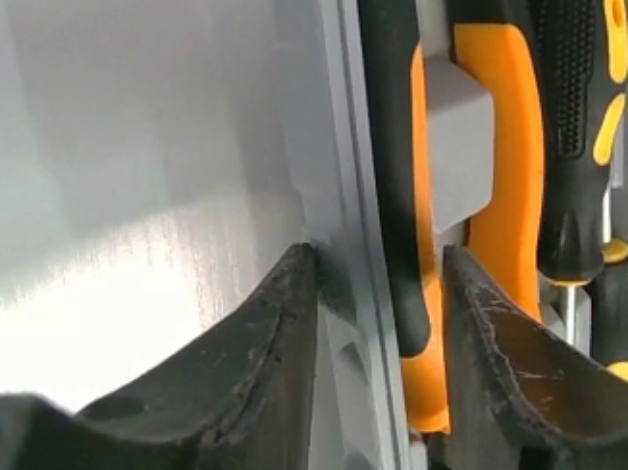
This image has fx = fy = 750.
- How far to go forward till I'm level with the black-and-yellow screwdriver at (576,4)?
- Approximately 72 mm
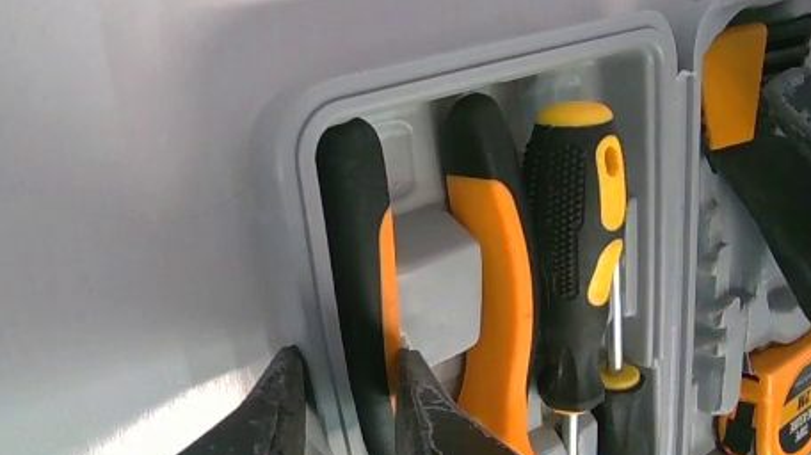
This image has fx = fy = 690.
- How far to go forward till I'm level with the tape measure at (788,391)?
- Approximately 55 mm
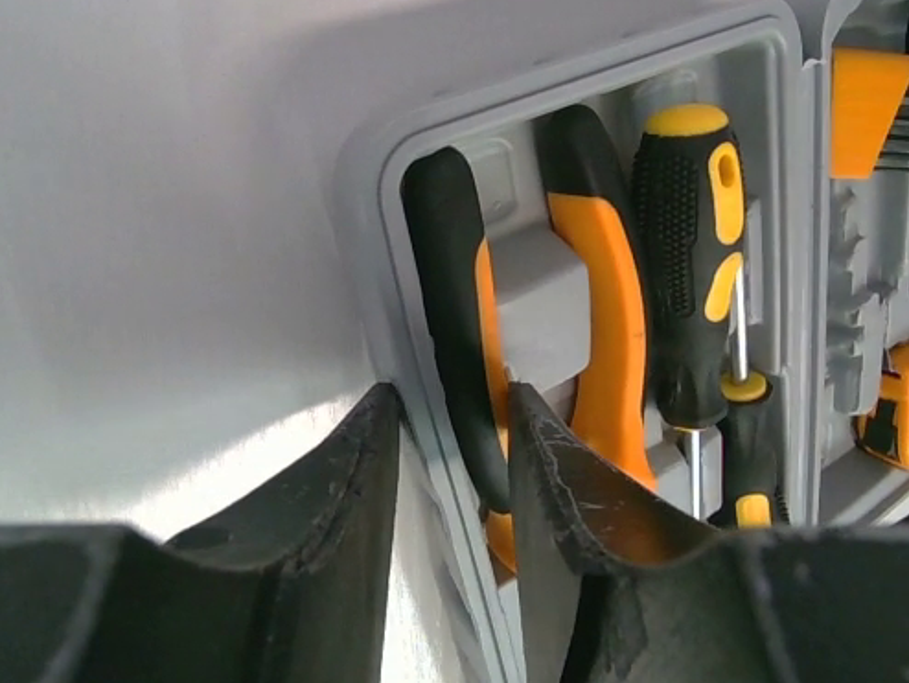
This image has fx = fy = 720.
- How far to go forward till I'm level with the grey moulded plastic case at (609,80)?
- Approximately 45 mm
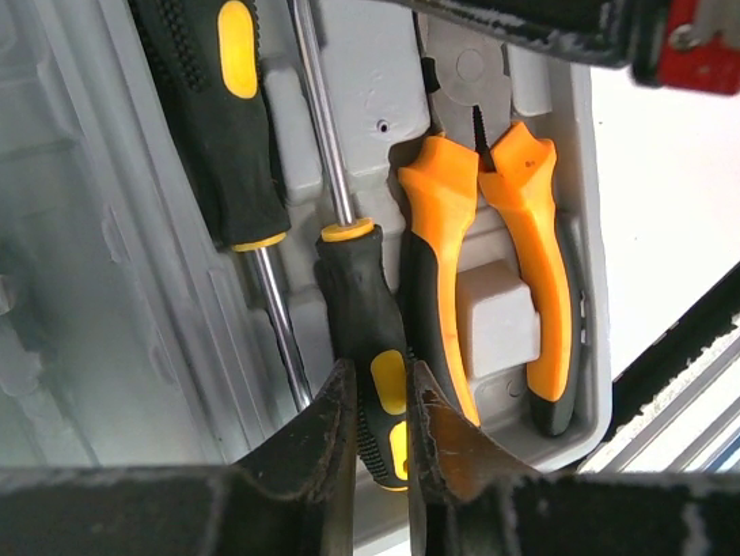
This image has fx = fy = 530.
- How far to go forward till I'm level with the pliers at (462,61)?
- Approximately 59 mm
